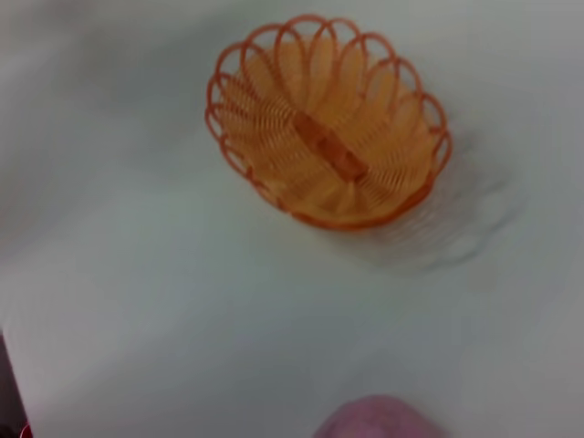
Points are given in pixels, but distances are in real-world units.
How far is pixel [122, 307] away from pixel [445, 22]? Tell me briefly.

Between pixel [122, 307] and pixel [445, 22], the distance is 35cm.

How far is the basket at pixel [328, 137] away from the peach at pixel [379, 419]? Answer in a sentence.

Between the basket at pixel [328, 137] and the peach at pixel [379, 419], the distance is 22cm.

How far is pixel [162, 307] away from pixel [76, 399]? Tell me briefly.

Between pixel [162, 307] and pixel [76, 399], the distance is 8cm.

